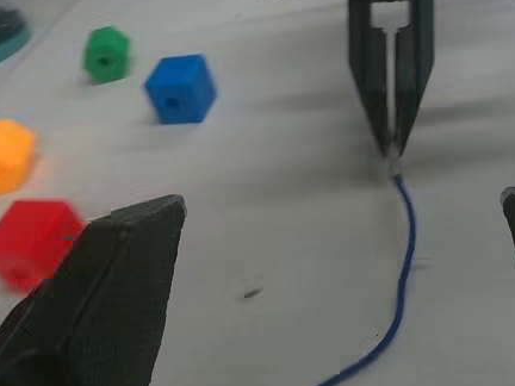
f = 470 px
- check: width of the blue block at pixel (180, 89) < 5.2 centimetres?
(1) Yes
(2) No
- 1
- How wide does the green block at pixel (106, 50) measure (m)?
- 0.028 metres
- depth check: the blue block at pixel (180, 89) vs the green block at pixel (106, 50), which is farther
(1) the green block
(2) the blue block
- 1
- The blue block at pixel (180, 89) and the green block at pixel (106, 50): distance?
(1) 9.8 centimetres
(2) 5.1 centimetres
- 1
